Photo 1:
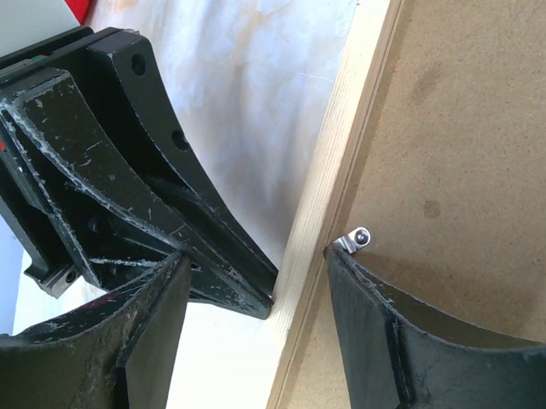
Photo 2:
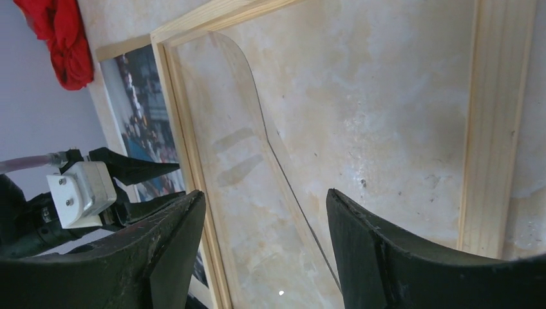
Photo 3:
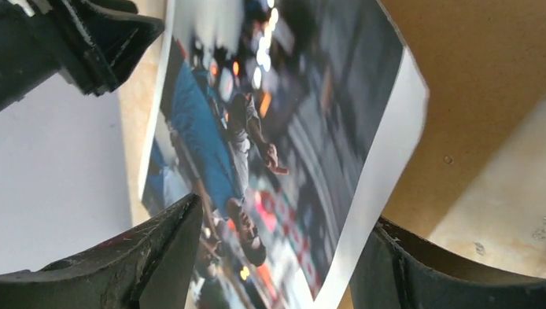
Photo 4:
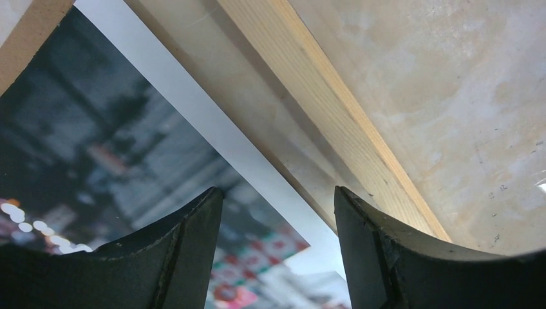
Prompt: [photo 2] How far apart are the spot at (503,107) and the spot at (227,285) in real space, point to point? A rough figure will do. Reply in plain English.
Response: A straight line from the spot at (503,107) to the spot at (227,285) would be 17 in long.

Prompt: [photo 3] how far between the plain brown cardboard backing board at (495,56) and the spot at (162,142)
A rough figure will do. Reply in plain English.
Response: The plain brown cardboard backing board at (495,56) and the spot at (162,142) are 13 in apart.

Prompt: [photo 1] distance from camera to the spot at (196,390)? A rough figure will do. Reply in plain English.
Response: The distance between the camera and the spot at (196,390) comes out to 9 in.

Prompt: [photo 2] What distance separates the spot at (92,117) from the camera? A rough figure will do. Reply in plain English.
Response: Measured from the camera, the spot at (92,117) is 29 in away.

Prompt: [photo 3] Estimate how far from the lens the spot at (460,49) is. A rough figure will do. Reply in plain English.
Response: In camera coordinates, the spot at (460,49) has a depth of 5 in.

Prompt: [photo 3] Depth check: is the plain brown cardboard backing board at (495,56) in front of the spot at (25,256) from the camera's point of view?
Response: yes

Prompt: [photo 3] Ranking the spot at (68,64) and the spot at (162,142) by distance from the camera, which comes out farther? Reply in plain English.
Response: As for the spot at (68,64) and the spot at (162,142), the farther away is the spot at (162,142).

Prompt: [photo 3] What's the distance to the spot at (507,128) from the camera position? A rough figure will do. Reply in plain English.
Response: The camera sees the spot at (507,128) at a depth of 5 in.

